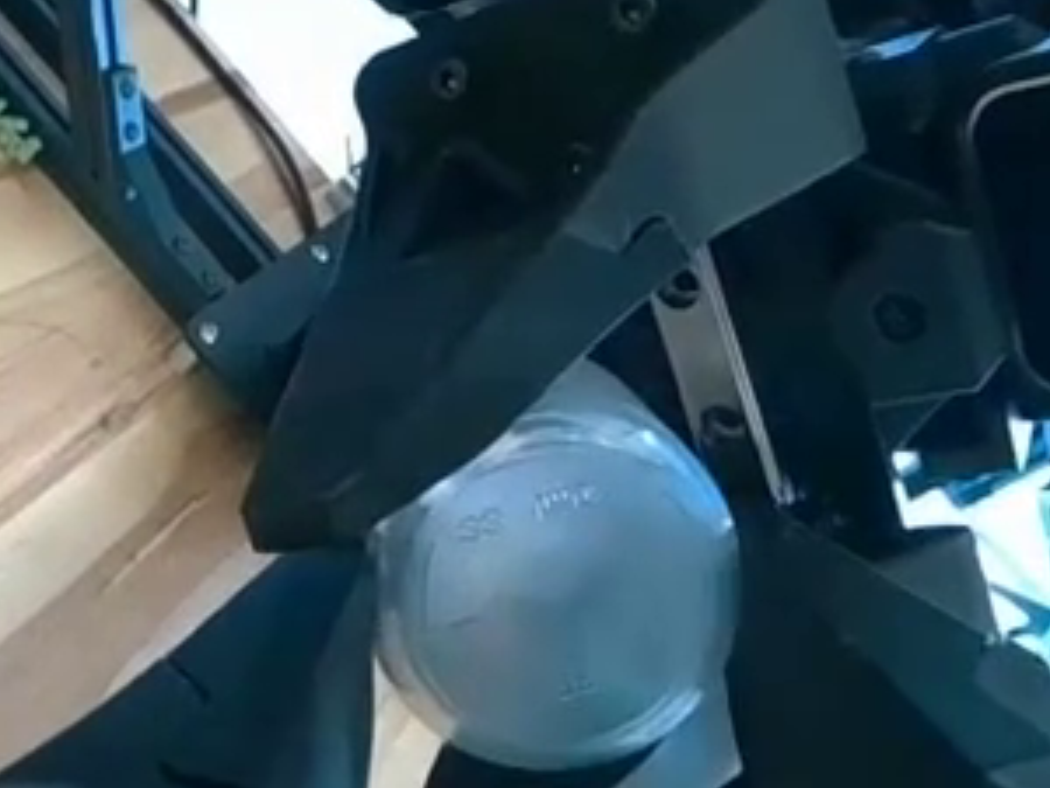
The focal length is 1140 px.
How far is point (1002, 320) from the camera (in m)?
0.14
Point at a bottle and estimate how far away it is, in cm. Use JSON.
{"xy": [554, 565], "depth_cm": 9.6}
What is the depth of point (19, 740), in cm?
37.5
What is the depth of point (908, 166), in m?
0.13
